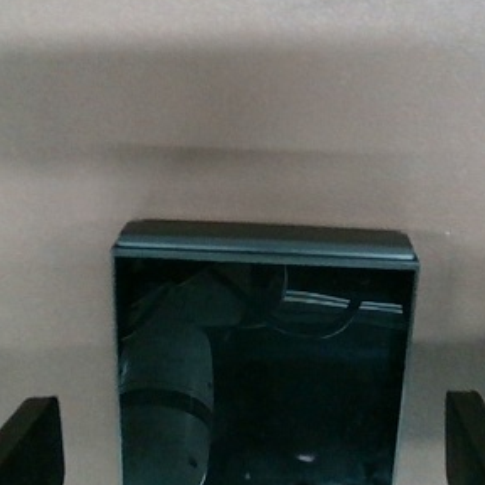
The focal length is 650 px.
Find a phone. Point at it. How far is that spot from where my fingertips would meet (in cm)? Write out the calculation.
Where the fingertips would meet: at (253, 406), depth ≈ 16.4 cm
Phone: at (265, 376), depth ≈ 16.0 cm
Ahead = object depth − fingertip depth = 16.0 − 16.4 = -0.4 cm
Right of the fingertips ≈ 0.3 cm
Down from the fingertips ≈ -0.9 cm
Straight-line distance = √(ahead² + right² + down²) = √((-0.4)² + 0.3² + (-0.9)²) = 1.0 cm
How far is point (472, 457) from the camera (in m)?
0.12
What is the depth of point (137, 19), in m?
0.15
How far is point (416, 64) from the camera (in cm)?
15.1
